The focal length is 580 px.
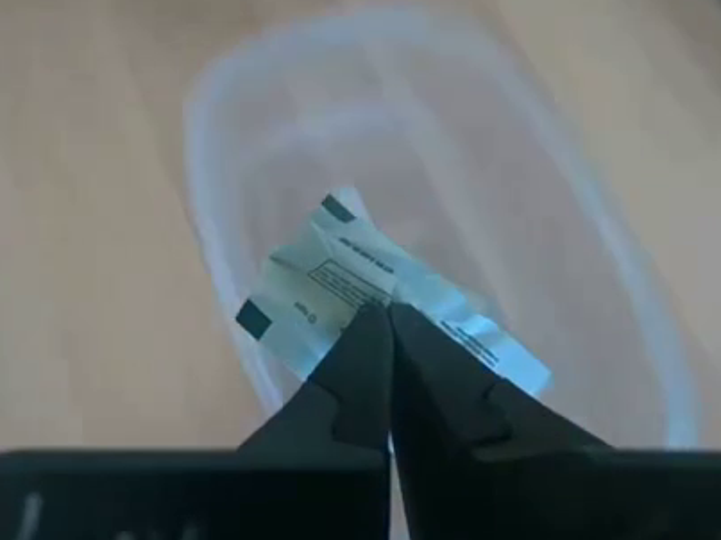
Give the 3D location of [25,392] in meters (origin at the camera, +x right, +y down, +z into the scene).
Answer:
(-0.095, 0.035, 0.159)

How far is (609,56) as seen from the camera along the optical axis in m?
0.23

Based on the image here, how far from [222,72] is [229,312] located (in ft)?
0.28

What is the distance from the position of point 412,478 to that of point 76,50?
0.607 ft

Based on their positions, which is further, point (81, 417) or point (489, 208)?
point (489, 208)

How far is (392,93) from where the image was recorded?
0.21 metres

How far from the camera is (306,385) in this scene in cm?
7.5

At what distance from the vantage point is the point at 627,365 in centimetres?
19.2

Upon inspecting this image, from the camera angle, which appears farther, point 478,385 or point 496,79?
point 496,79

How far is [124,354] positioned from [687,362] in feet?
0.59

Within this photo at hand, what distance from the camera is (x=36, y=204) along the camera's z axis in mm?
175

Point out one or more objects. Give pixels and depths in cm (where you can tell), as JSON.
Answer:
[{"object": "sachet", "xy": [340, 272]}, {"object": "bin", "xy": [596, 269], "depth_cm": 20.0}]

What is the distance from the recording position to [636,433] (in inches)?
7.35

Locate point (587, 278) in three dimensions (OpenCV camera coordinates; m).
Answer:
(0.075, 0.002, 0.197)

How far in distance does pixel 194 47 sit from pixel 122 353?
11.0cm

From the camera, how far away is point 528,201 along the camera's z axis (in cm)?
20.2

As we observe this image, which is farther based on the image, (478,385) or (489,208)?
(489,208)

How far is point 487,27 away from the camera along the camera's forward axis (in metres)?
0.23
